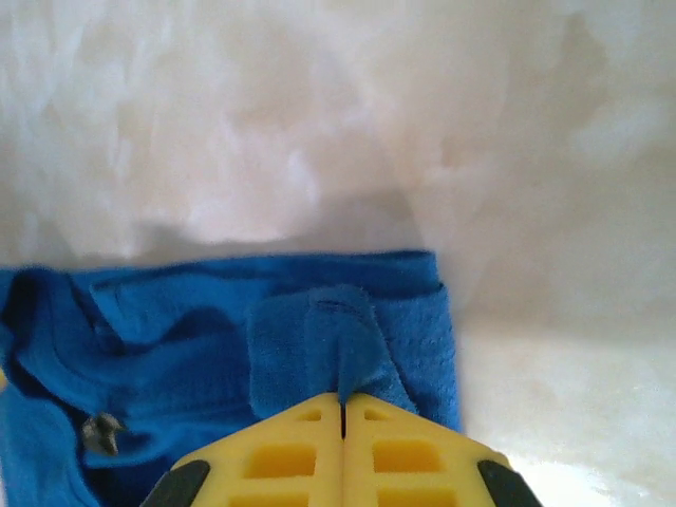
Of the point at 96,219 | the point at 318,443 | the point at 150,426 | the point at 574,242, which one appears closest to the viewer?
the point at 318,443

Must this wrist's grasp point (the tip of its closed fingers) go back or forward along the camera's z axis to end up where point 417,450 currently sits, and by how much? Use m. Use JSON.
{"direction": "back", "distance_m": 0.023}

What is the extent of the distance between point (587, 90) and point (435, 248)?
0.161 feet

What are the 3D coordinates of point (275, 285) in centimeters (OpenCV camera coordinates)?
(-1.9, 0.8, 12.7)

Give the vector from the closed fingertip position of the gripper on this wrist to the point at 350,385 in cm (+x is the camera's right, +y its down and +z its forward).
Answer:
(0.2, -0.9, -0.7)

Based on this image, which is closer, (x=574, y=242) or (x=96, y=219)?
(x=574, y=242)

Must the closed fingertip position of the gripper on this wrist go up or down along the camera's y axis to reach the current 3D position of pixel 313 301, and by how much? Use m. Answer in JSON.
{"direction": "up", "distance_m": 0.024}

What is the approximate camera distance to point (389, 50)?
0.349 ft

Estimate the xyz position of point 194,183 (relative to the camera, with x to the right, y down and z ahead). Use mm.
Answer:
(-50, -26, 145)

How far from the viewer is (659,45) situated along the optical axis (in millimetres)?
82

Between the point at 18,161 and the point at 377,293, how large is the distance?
0.19 metres

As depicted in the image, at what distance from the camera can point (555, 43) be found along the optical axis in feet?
0.30

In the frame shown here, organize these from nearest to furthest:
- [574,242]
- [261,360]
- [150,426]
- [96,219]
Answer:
[574,242] → [261,360] → [150,426] → [96,219]

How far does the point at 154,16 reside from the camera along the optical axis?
0.14m

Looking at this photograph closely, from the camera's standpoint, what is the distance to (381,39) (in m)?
0.11

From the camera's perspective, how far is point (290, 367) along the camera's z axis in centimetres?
11.4

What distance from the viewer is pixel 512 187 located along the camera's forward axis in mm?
99

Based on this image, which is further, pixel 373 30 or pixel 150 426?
pixel 150 426

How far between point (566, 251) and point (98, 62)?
0.17 m

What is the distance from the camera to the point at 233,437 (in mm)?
70

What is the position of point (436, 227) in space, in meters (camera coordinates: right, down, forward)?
(0.026, -0.008, 0.109)

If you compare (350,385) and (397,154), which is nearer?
(350,385)

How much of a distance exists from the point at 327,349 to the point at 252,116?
3.05 inches

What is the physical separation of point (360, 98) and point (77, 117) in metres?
0.13

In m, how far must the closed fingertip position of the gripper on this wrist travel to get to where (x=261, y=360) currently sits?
0.04

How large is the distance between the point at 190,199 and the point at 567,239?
11.9cm

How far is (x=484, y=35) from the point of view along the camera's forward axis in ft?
0.32
